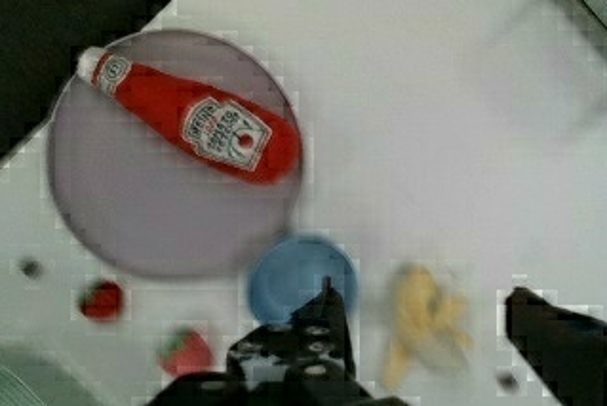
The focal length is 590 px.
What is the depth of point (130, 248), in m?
0.607
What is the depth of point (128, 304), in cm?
60.6
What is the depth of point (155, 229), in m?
0.608
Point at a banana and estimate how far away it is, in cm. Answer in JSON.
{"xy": [421, 319], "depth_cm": 61.8}
